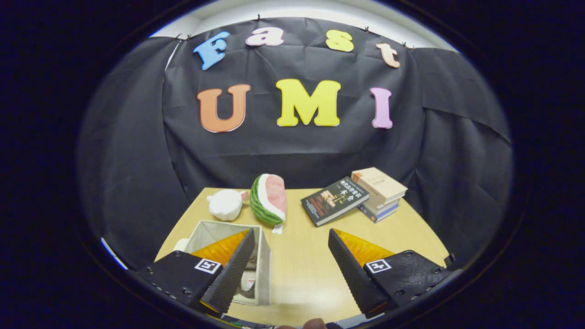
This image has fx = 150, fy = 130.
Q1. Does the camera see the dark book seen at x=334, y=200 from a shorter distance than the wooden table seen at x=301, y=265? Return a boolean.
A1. False

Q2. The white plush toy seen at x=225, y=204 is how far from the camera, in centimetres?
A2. The camera is 50.4 centimetres from the white plush toy seen at x=225, y=204.

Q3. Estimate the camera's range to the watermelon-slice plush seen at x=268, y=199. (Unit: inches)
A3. Approximately 20.8 inches.

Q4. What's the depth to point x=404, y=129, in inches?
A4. 31.8 inches from the camera.

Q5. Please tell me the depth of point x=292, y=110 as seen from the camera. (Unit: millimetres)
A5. I'd estimate 739 millimetres.

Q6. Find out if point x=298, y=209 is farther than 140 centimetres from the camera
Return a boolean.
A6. False

